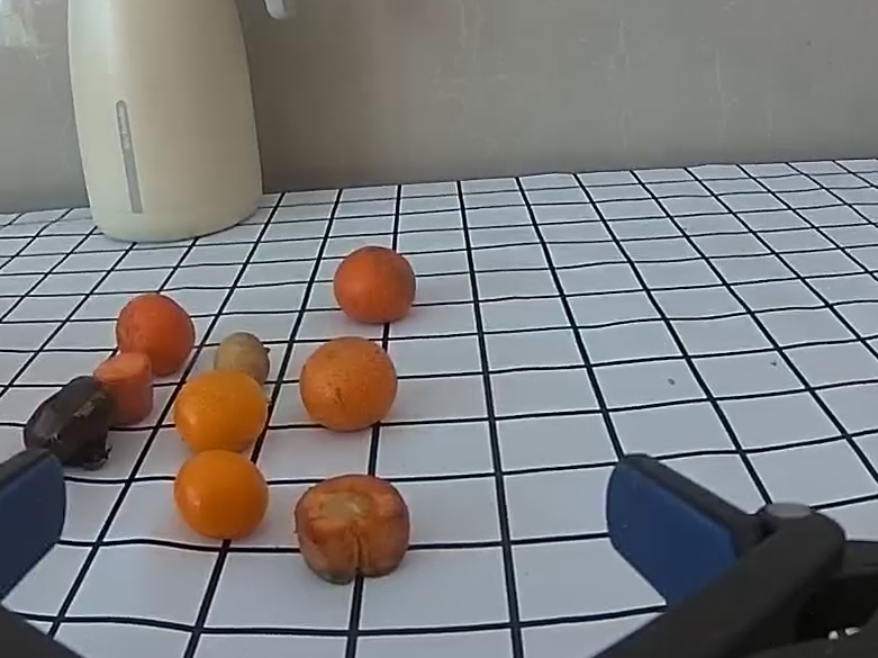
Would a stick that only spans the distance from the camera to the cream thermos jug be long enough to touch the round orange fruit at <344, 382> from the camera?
Yes.

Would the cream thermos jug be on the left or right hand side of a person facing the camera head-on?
Right.

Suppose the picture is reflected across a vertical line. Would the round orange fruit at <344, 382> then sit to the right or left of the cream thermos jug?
Left.

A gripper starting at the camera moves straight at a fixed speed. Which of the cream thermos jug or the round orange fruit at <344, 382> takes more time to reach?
The cream thermos jug.

